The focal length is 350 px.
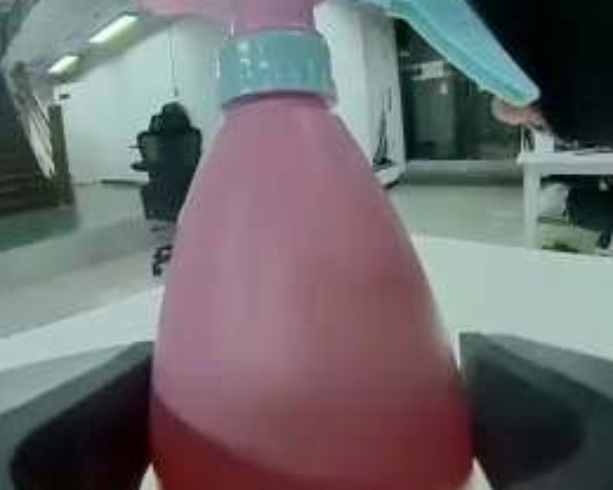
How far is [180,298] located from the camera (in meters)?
0.065

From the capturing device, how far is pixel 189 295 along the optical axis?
6.4 cm

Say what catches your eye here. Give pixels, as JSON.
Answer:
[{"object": "light blue trigger", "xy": [451, 27]}, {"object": "pink spray bottle", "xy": [312, 392]}, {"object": "light blue collar", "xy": [277, 67]}]

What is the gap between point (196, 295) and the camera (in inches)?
2.48

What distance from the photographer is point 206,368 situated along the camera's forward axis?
6.1 centimetres
